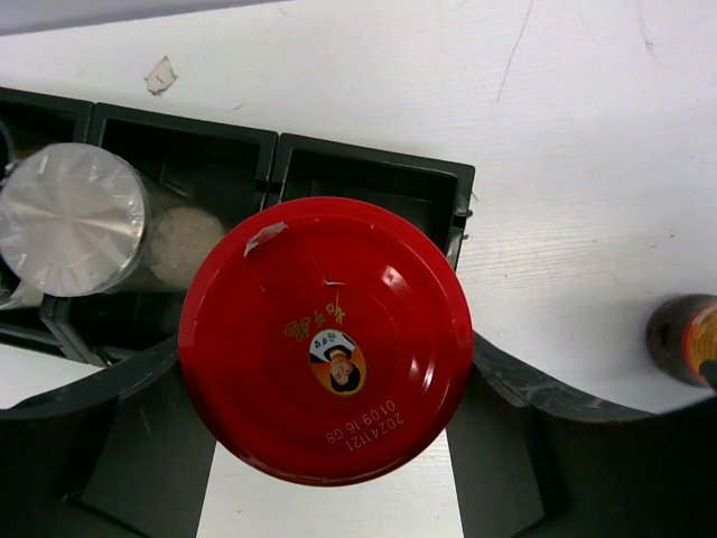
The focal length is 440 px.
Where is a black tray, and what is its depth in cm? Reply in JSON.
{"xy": [427, 191], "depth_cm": 30.9}
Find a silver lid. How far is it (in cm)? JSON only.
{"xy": [73, 202], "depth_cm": 19.0}
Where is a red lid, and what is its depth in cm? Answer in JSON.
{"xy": [327, 335], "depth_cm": 10.8}
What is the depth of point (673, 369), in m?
0.308
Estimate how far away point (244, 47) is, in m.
0.351
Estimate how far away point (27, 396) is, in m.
0.359
